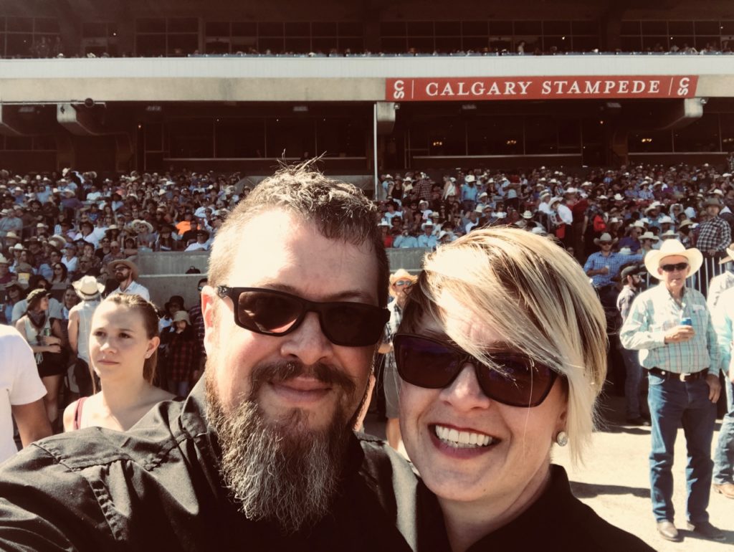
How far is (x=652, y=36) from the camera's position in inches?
1002

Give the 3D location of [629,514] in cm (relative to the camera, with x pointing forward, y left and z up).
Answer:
(415, -191, -173)

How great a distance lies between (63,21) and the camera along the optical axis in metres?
24.0

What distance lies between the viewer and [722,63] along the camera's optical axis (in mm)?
21406

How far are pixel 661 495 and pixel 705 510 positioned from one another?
1.24ft

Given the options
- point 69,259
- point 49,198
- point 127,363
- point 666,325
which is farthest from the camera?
point 49,198

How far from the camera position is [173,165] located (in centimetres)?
2430

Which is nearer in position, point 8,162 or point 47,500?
point 47,500

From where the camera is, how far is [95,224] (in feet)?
44.9

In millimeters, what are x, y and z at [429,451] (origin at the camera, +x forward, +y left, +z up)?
(1323, -145, -405)

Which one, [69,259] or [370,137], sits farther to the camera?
[370,137]

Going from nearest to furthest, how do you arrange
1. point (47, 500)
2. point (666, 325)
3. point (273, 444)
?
point (47, 500) → point (273, 444) → point (666, 325)

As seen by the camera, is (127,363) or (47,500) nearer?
(47,500)

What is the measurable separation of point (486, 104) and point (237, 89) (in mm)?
9905

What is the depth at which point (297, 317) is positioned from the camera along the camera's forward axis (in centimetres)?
132

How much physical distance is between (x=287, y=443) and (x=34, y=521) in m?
0.49

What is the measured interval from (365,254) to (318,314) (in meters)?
0.22

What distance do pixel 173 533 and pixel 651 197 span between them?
55.2 feet

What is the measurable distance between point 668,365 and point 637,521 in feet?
3.70

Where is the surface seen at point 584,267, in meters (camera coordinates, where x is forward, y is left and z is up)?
(9.35, -3.56, 0.13)

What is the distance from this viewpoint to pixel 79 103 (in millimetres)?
20047

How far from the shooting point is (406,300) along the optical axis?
1.48 meters

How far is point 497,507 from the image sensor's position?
4.25 feet
